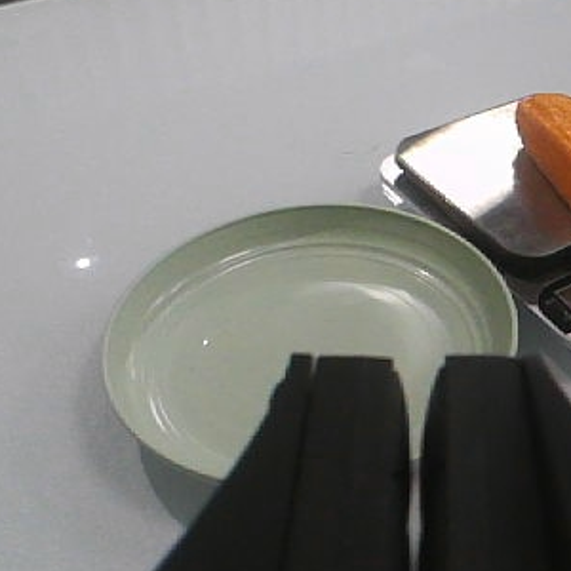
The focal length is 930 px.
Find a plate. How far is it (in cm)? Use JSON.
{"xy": [324, 278], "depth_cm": 51.3}
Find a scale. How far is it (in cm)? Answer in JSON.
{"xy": [467, 174], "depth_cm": 54.4}
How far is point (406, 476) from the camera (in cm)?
9.2
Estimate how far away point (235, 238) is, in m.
0.519
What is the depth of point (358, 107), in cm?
69.0
